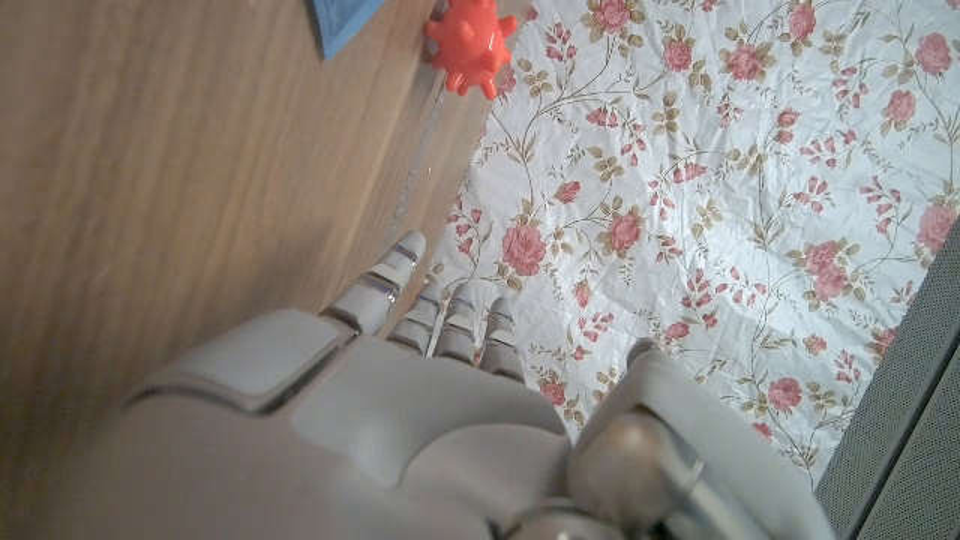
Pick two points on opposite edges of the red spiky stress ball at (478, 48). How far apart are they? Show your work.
Actual span ≈ 5.6 cm
Edge pixels: (433, 40), (510, 54)
Apparent span = sqrt((510 - 433)^2 + (54 - 40)^2) = 78 px
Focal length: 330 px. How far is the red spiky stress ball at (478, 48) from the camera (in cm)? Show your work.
Depth = focal length * actual span / apparent span = 330 * 5.6 / 78 = 23.7 cm
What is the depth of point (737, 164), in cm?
57.7
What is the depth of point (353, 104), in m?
0.18
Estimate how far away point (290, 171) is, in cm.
15.7
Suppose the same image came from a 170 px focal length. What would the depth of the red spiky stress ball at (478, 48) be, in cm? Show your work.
Depth = focal length * actual span / apparent span = 170 * 5.6 / 78 = 12.2 cm
